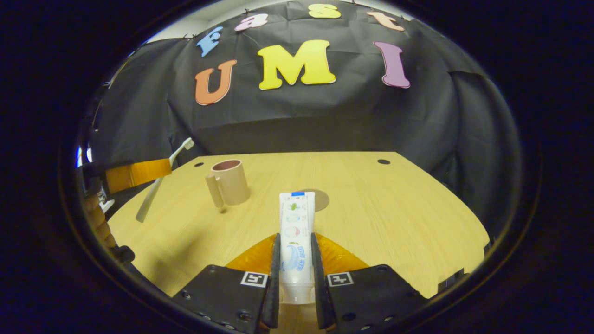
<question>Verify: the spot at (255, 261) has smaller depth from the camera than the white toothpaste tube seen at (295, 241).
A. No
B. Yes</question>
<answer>B. Yes</answer>
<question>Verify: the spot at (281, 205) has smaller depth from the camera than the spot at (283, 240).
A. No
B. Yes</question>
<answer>A. No</answer>
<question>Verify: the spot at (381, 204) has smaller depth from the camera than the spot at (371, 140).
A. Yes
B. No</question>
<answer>A. Yes</answer>
